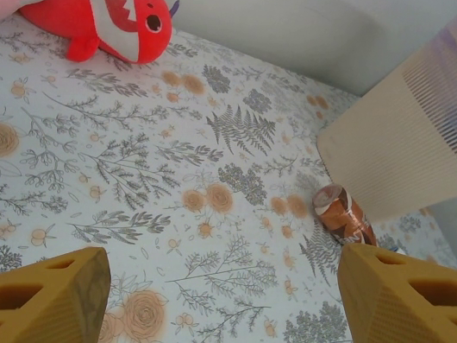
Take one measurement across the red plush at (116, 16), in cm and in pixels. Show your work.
Physical span ≈ 18.2 cm
Opposite edges: (22, 15), (171, 17)
Span in pixels = √((171 − 22)² + (17 − 15)²) = 149 px
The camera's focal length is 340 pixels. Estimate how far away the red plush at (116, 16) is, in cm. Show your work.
Distance from the camera = focal length × physical span ÷ span in pixels = 340 × 18.2 ÷ 149 = 41.5 cm
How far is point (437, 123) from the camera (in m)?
0.479
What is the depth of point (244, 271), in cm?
40.9
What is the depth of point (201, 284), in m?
0.368
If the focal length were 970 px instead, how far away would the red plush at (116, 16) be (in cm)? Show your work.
Distance from the camera = focal length × physical span ÷ span in pixels = 970 × 18.2 ÷ 149 = 118.5 cm
